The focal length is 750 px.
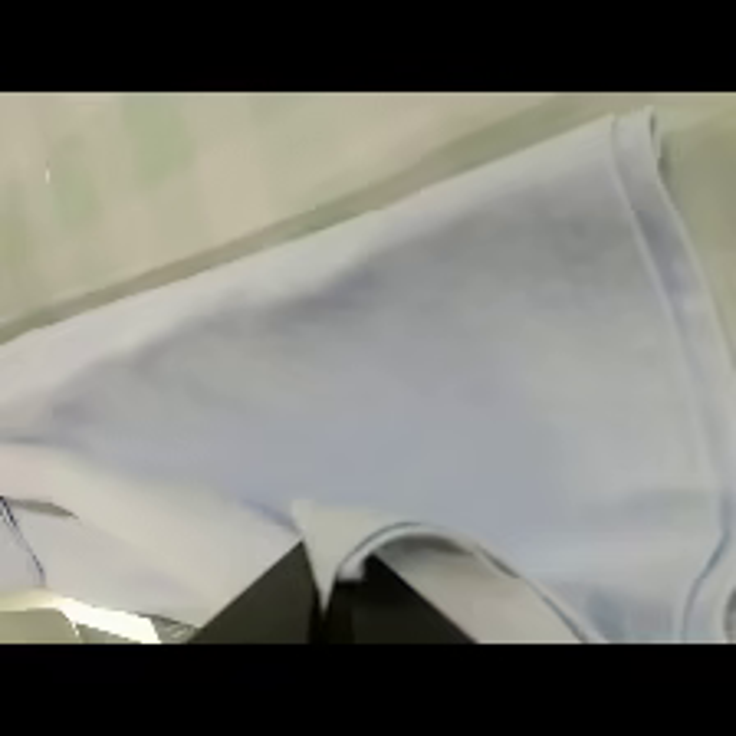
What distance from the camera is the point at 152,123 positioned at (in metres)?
0.31

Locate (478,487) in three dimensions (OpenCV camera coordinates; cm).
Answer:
(5.1, 2.6, 24.5)

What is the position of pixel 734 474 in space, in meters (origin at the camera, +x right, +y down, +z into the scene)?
(0.107, 0.017, 0.195)

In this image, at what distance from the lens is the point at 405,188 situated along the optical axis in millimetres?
232

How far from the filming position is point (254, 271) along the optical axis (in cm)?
28.5

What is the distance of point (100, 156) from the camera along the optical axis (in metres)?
0.34

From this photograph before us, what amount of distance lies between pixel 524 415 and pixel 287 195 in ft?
0.37

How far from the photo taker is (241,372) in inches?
11.91

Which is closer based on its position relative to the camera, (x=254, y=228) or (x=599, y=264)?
(x=599, y=264)

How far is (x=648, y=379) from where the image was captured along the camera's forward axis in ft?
0.67

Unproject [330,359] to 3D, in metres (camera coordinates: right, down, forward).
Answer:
(0.004, -0.018, 0.272)

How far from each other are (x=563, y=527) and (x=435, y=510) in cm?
4.4

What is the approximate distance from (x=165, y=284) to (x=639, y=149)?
0.21 m

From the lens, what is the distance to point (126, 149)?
0.33 meters

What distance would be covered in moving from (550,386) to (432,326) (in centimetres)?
4.2

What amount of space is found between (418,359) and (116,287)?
178 mm

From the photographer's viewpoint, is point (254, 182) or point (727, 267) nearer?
point (727, 267)

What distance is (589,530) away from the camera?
0.22 meters

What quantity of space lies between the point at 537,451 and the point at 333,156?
116mm

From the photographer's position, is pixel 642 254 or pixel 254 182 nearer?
pixel 642 254

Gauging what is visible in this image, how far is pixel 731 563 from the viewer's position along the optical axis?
0.648 ft
